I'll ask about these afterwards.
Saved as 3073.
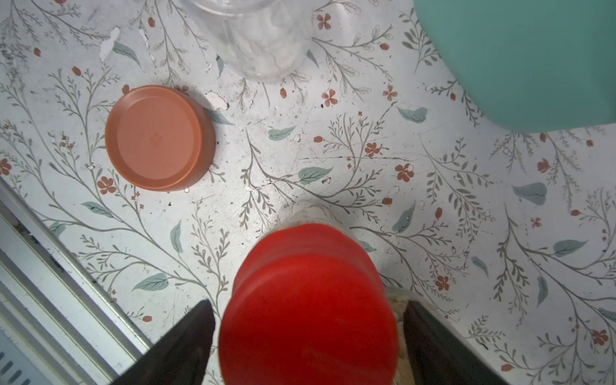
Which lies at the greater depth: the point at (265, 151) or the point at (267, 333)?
Probably the point at (265, 151).

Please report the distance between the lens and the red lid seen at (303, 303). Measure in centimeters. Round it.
That's 8 cm.

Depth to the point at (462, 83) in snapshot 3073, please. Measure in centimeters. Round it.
19 cm or so.

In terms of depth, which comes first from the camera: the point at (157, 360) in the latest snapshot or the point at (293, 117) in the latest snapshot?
Closer: the point at (157, 360) in the latest snapshot

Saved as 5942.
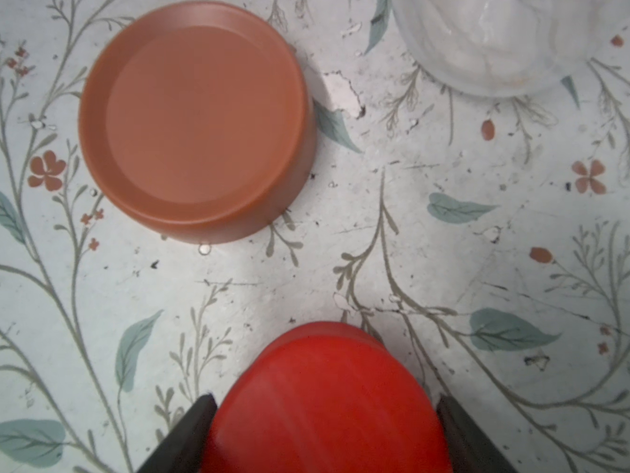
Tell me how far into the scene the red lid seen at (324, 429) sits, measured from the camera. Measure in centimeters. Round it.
The depth is 8 cm.

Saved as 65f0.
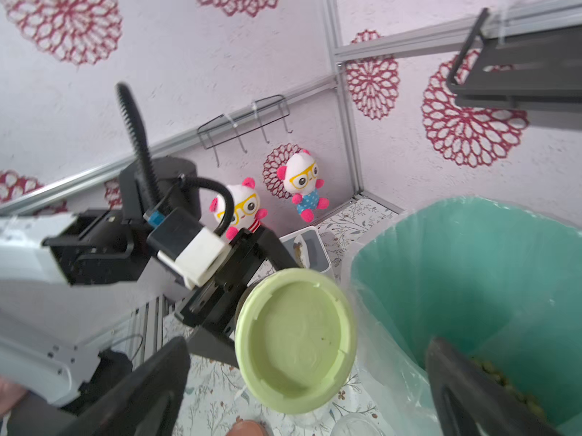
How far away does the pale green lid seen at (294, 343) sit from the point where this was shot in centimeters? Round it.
Estimated at 15 cm.

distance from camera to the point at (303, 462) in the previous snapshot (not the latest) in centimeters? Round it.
About 8 cm from the camera.

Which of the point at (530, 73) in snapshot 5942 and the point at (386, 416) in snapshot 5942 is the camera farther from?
the point at (530, 73) in snapshot 5942

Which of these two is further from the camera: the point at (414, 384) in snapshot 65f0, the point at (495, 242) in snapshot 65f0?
The point at (495, 242) in snapshot 65f0 is more distant.

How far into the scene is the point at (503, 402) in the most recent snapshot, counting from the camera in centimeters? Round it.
Maybe 6 cm.

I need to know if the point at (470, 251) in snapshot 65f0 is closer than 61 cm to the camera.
Yes.

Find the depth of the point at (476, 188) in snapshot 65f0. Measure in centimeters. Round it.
Estimated at 50 cm.

